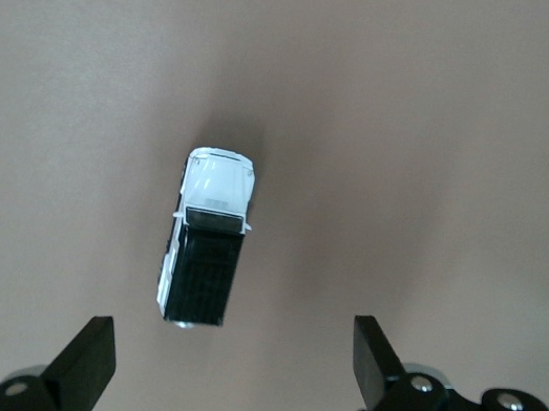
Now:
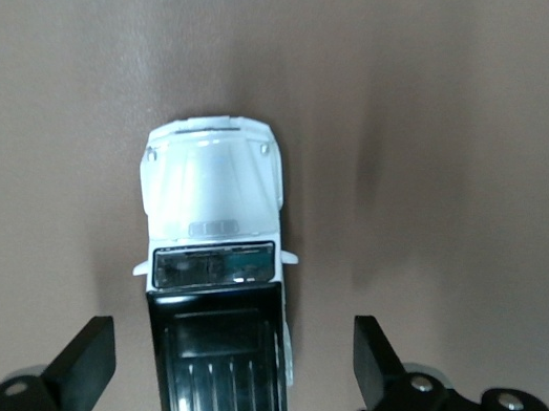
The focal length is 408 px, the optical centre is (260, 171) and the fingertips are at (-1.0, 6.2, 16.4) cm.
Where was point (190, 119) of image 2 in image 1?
[216, 148]
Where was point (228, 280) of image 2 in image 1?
[220, 227]
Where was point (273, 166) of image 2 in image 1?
[250, 182]
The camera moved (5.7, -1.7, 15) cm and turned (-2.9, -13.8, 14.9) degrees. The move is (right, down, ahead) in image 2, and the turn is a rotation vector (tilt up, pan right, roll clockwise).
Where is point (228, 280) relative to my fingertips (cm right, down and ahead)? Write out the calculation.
In image 1: (220, 227)
Lens distortion: small
Corrected for the turn = (220, 227) rotated by (2.9, 13.8, -14.9) degrees = (331, 202)
Disparity in x = 331 - 228 = 103 px
Pixels from centre = 331 - 260 = 71 px
Depth = (focal length × move right - pixels from centre × move ahead) / disparity = (408 × 5.7 - 71 × 15) / 103 = (2325.6 - 1065) / 103 = 1260.6 / 103 = 12.2 cm
Right of the camera = (x - centre x) × depth / focal length = (228 - 260) × 12.2 / 408 = -1.0 cm
Down from the camera = (y - centre y) × depth / focal length = (280 - 171) × 12.2 / 408 = 3.3 cm
Offset = (right, down, depth) - fingertips = (-1.0, 3.3, 12.2) - (-1.0, 6.2, 16.4) = (0.0, -2.9, -4.2) cm
Between the fingers? no
